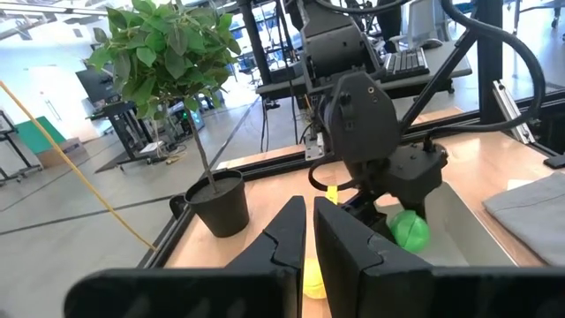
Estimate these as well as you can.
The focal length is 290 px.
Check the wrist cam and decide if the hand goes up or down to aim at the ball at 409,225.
down
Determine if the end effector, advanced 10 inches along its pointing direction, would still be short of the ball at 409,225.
no
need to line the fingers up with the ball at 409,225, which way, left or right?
right
